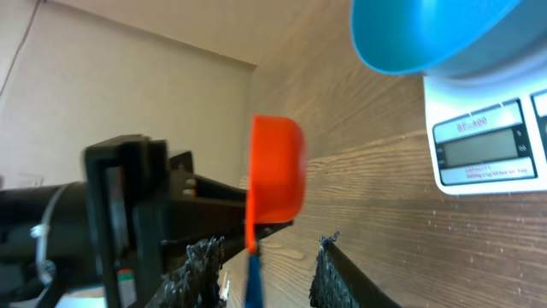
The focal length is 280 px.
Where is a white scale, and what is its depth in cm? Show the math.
Position in the image: (485, 108)
Opposite edges: (485, 73), (492, 192)
Apparent size = √((492 - 485)² + (192 - 73)²) = 119 px
Real size ≈ 8.9 cm
Depth = focal length · real size / apparent size = 280 · 8.9 / 119 = 20.9 cm
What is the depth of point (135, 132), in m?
0.772
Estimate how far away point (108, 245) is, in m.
0.121
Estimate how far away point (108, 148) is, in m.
0.119
